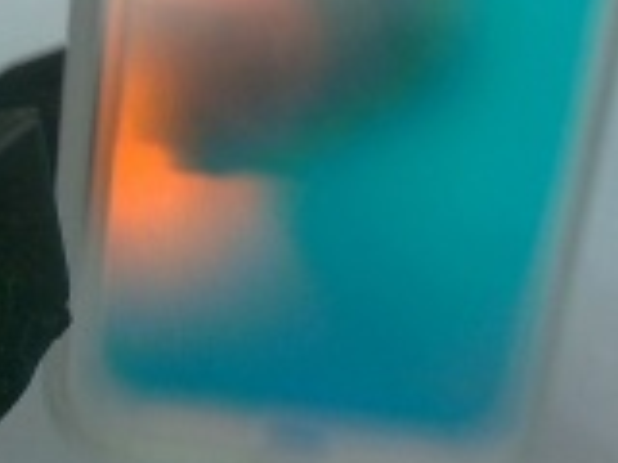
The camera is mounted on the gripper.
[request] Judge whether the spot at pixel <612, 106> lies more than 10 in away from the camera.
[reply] no
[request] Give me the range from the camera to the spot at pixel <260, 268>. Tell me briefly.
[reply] Approximately 5.5 in.
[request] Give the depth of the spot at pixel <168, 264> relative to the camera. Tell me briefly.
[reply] Approximately 5.5 in.
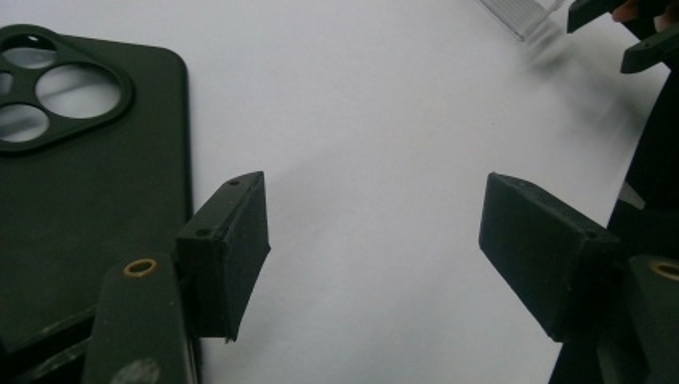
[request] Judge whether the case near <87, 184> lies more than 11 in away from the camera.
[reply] no
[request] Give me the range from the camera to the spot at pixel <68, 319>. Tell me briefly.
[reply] Approximately 4.5 in.
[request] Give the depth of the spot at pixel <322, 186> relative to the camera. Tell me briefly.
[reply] Approximately 7.2 in.
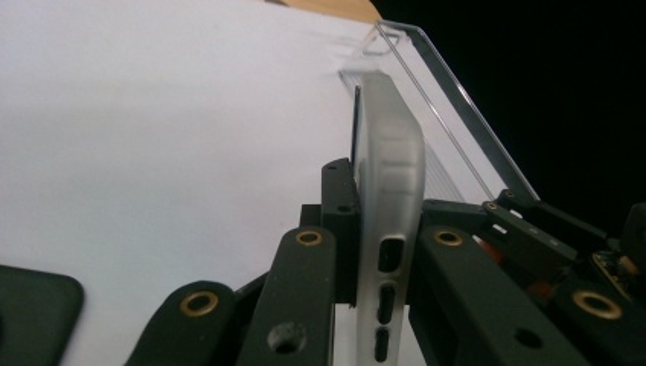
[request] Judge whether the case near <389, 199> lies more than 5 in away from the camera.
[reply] no
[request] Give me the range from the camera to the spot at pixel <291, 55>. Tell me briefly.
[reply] Approximately 14.0 in.
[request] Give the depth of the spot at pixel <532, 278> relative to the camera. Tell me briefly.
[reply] Approximately 6.4 in.
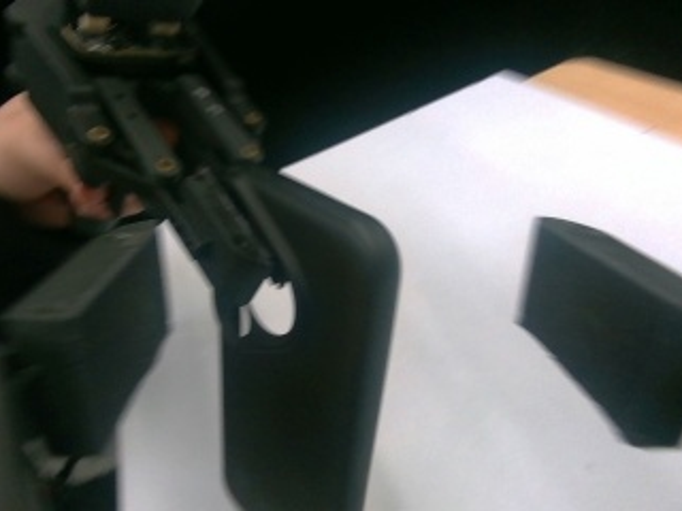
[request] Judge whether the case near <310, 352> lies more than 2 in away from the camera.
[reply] yes
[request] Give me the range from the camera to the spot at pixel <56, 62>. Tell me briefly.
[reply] Approximately 6.0 in.
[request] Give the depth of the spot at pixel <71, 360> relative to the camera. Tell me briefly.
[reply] Approximately 2.5 in.
